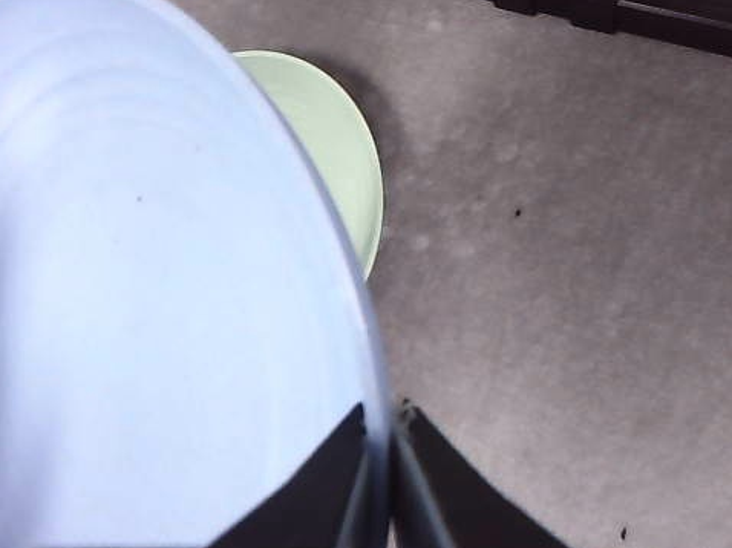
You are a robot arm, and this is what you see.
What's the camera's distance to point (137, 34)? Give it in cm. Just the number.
16.7
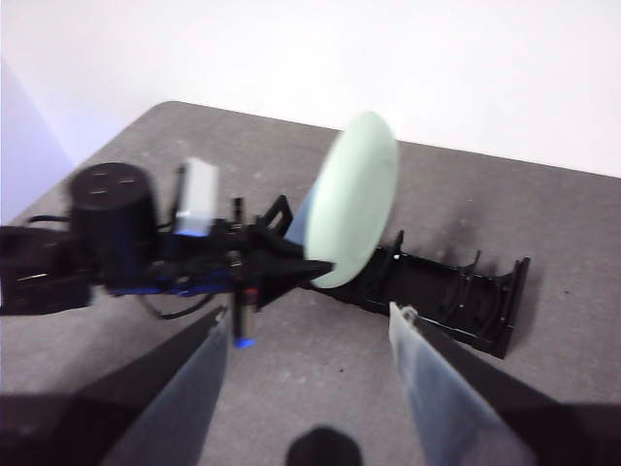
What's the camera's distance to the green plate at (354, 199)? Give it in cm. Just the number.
44.1
